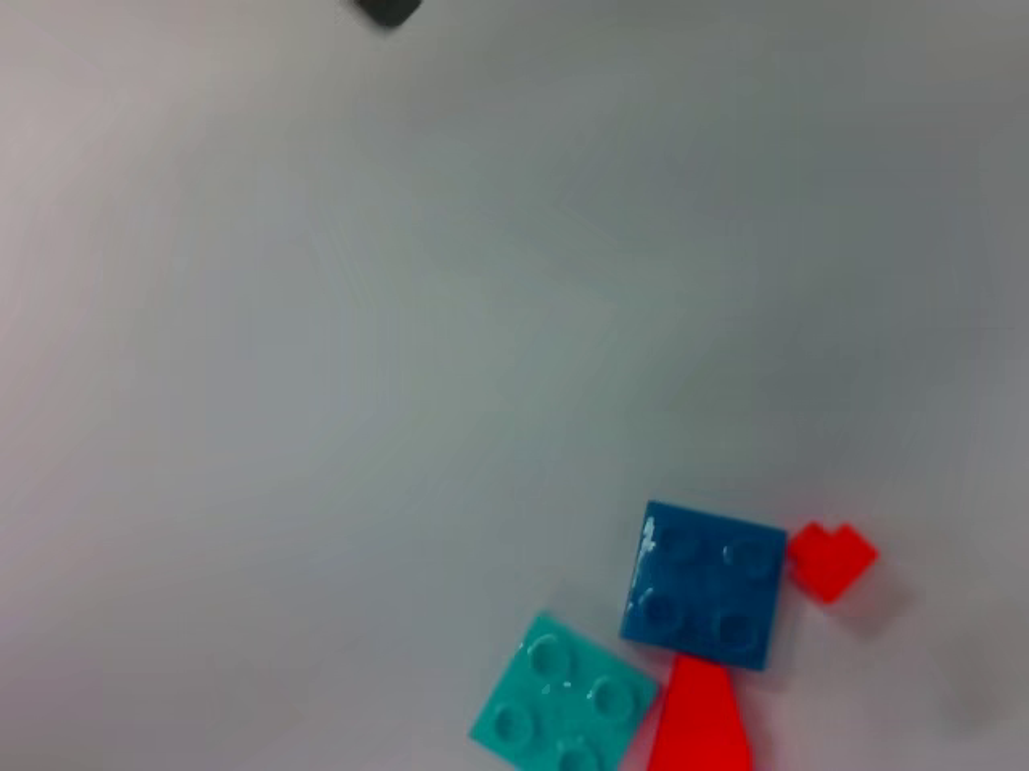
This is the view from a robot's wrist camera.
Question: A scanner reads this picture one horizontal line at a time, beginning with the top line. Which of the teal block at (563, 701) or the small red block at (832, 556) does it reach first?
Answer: The small red block.

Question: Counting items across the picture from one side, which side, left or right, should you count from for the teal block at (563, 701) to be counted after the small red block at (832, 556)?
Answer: Right.

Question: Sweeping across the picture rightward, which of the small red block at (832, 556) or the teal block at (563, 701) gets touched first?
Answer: The teal block.

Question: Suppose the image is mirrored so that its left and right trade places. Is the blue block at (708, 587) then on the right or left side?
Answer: Left.

